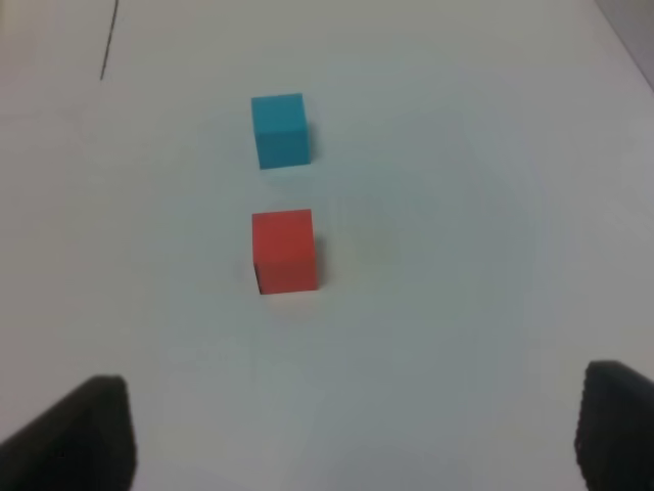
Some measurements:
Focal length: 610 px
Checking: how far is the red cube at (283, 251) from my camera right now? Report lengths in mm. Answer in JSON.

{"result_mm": 388}

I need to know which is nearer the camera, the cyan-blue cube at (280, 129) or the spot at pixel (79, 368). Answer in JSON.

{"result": "spot at pixel (79, 368)"}

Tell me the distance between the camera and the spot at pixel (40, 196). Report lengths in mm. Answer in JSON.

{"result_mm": 483}

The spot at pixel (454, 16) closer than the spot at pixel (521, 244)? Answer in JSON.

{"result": false}

